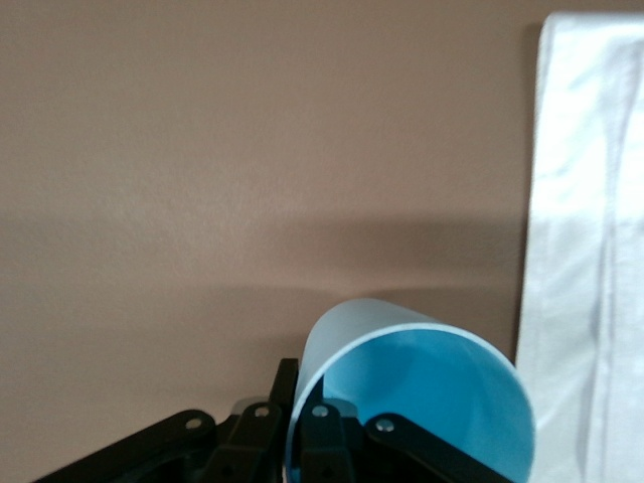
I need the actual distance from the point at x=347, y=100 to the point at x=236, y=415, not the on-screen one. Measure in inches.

around 6.7 inches

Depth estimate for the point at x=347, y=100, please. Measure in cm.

around 21.8 centimeters

